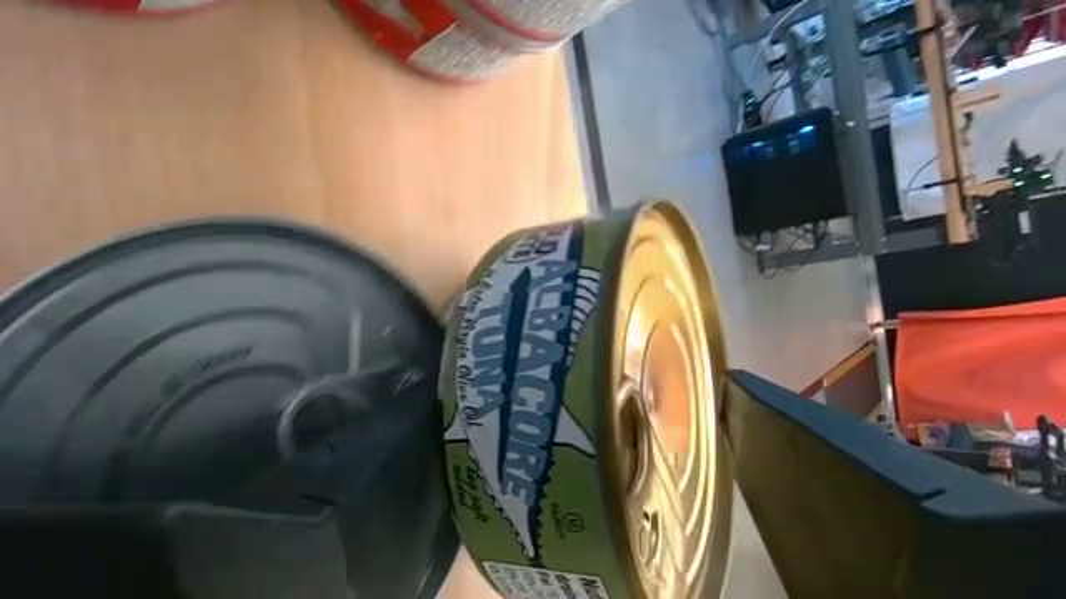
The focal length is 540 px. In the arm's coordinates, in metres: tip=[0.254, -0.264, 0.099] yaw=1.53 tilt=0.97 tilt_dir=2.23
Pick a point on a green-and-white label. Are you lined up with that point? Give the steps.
Green-and-white label: at (587, 423)
Where the gripper would land if it went straight down: (423, 395)
Offset right in the image ≈ -0.026 m (measured in the arm's xy plane; from this camera angle, the point appears right of the landing spot)
Offset up in the image ≈ -0.006 m
Image right, in the arm's axes = (cos(yaw), sin(yaw)) = (cos(1.53), sin(1.53)) = (0.041, 0.999)
Image up, in the arm's axes = (-sin(yaw), cos(yaw)) = (-0.999, 0.041)
Move = offset right * image right + offset up * image up = -0.026 * (0.041, 0.999) + (-0.006) * (-0.999, 0.041) = (0.005, -0.026) m
Goal = tip + move = (0.254, -0.264) + (0.005, -0.026) = (0.259, -0.290) m
Length of the move = sqrt(0.005^2 + (-0.026)^2) = 0.026 m
Lined up (within 0.02 m)? 0.026 >= 0.02, so no
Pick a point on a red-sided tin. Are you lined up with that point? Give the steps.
Red-sided tin: at (458, 34)
Where the gripper would land if it went straight down: (423, 395)
Offset right in the image ≈ -0.013 m (measured in the arm's xy plane; from this camera angle, the point appears right of the landing spot)
Offset up in the image ≈ 0.093 m
Image right, in the arm's axes = (cos(yaw), sin(yaw)) = (cos(1.53), sin(1.53)) = (0.041, 0.999)
Image up, in the arm's axes = (-sin(yaw), cos(yaw)) = (-0.999, 0.041)
Move = offset right * image right + offset up * image up = -0.013 * (0.041, 0.999) + 0.093 * (-0.999, 0.041) = (-0.093, -0.009) m
Goal = tip + move = (0.254, -0.264) + (-0.093, -0.009) = (0.161, -0.273) m
Length of the move = sqrt((-0.093)^2 + (-0.009)^2) = 0.093 m
Lined up (within 0.02 m)? 0.093 >= 0.02, so no
